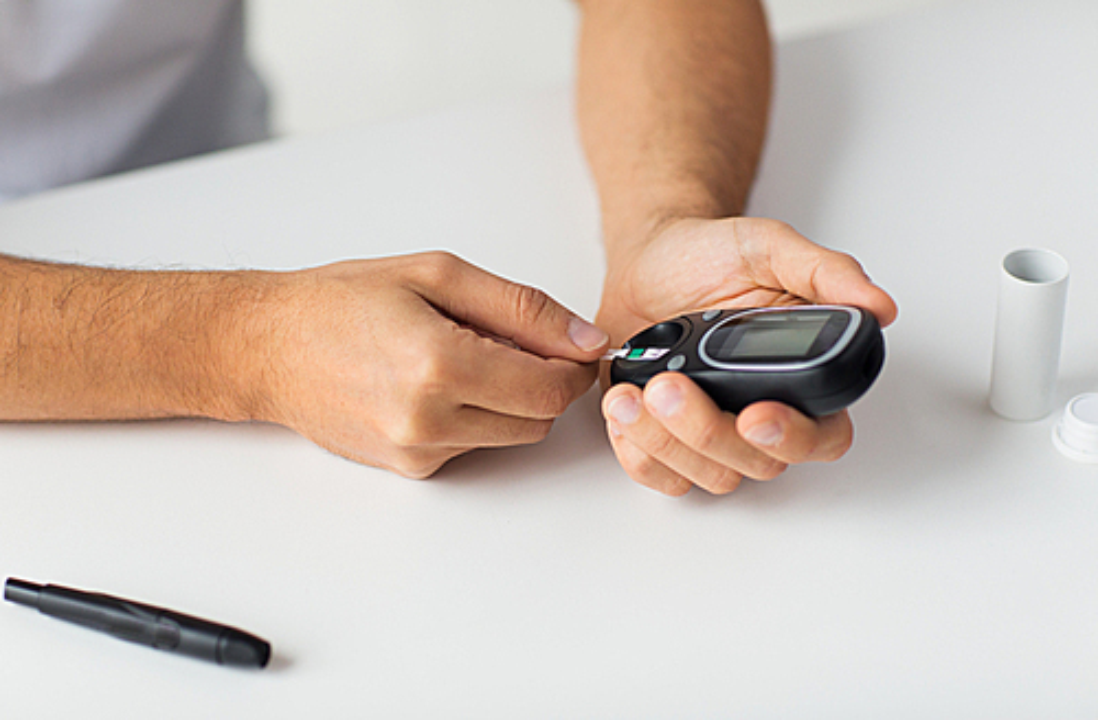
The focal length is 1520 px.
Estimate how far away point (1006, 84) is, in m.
0.691
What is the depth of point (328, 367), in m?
0.535
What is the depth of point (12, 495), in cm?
55.4
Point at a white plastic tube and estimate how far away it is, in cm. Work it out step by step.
Pixel: (1028, 334)
Edges: (1020, 418), (1037, 249)
Apparent size = sqrt((1037 - 1020)^2 + (418 - 249)^2) = 170 px
Actual size ≈ 5.8 cm
Distance from the camera = focal length * actual size / apparent size = 1520 * 5.8 / 170 = 51.9 cm
